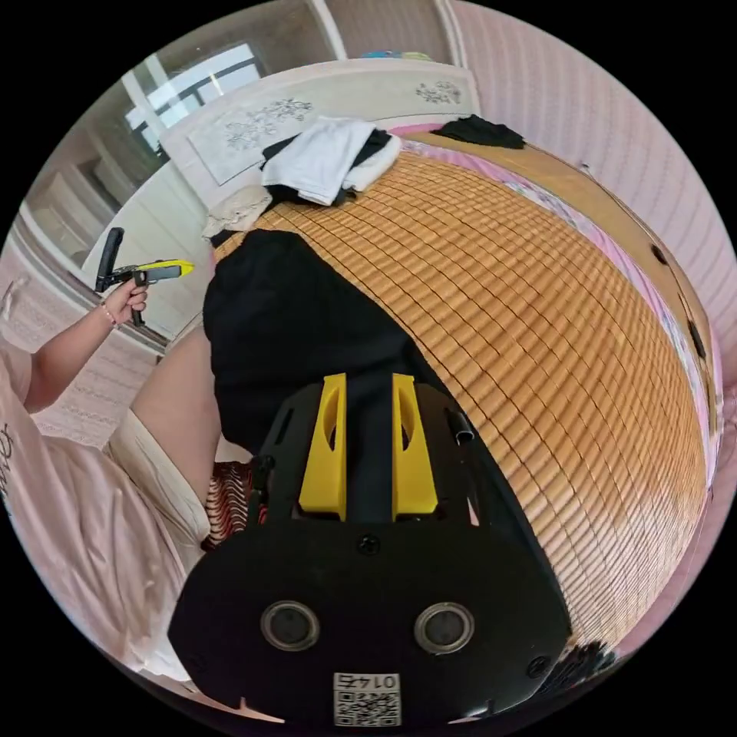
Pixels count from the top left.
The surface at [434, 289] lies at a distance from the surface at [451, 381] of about 5.8 inches.
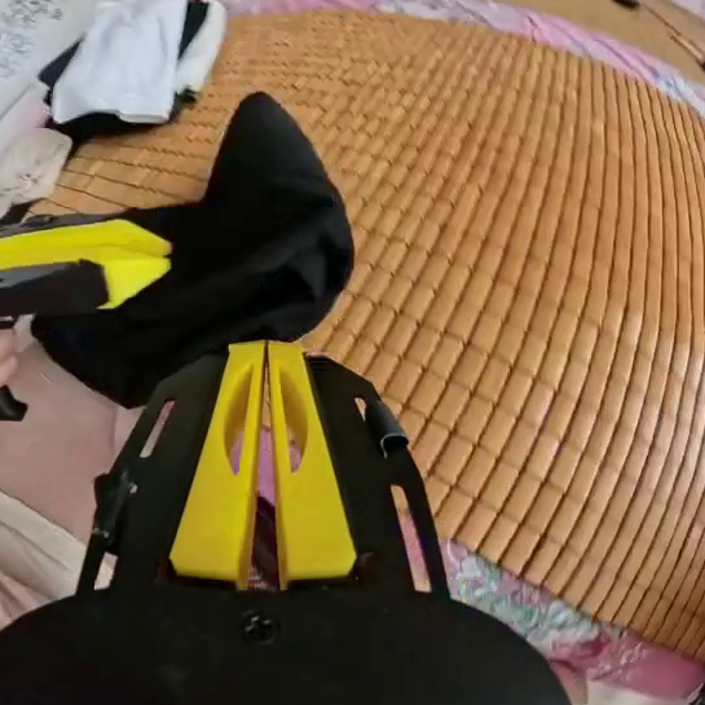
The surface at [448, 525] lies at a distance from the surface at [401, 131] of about 17.4 inches.
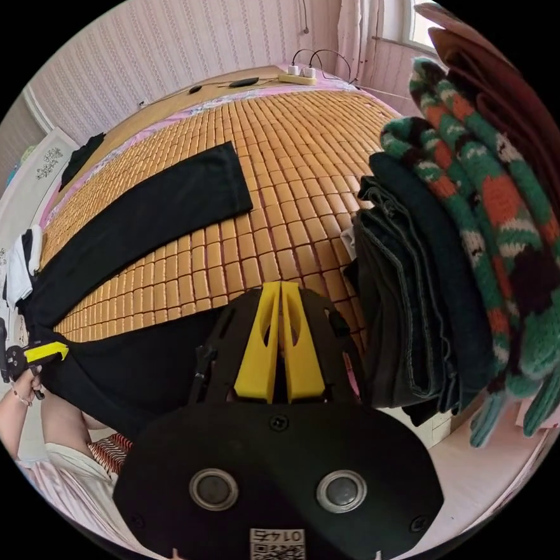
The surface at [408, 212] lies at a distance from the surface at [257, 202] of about 8.0 inches.
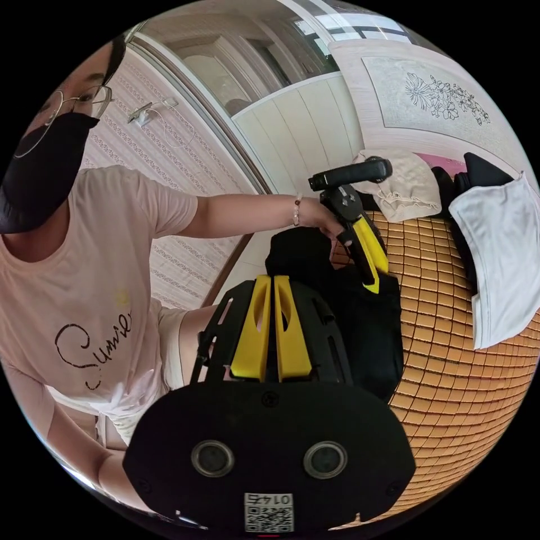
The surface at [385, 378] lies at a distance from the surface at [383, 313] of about 3.9 inches.
